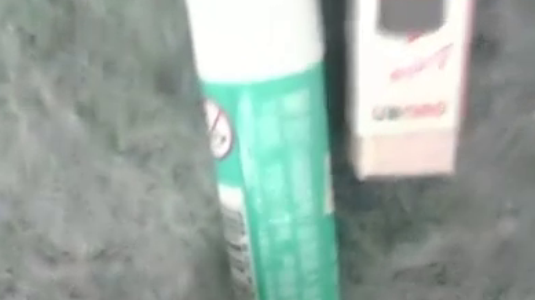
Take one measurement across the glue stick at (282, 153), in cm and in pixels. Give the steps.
True size ≈ 2.0 cm
Opposite edges: (214, 161), (329, 148)
Size in the image = sqrt((329 - 214)^2 + (161 - 148)^2) = 116 px
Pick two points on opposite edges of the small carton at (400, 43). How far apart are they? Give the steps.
True size ≈ 1.8 cm
Opposite edges: (355, 43), (469, 45)
Size in the image = sqrt((469 - 355)^2 + (45 - 43)^2) = 114 px
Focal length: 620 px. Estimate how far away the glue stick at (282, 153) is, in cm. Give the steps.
Depth = focal length * true size / size in the image = 620 * 2.0 / 116 = 10.7 cm
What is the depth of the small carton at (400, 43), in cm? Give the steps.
Depth = focal length * true size / size in the image = 620 * 1.8 / 114 = 9.8 cm
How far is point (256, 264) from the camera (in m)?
0.110
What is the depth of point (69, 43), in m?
0.112
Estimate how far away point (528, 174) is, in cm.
12.1
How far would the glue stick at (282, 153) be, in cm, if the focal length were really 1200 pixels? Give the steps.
Depth = focal length * true size / size in the image = 1200 * 2.0 / 116 = 20.7 cm
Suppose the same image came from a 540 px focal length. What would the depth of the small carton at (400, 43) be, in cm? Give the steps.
Depth = focal length * true size / size in the image = 540 * 1.8 / 114 = 8.5 cm
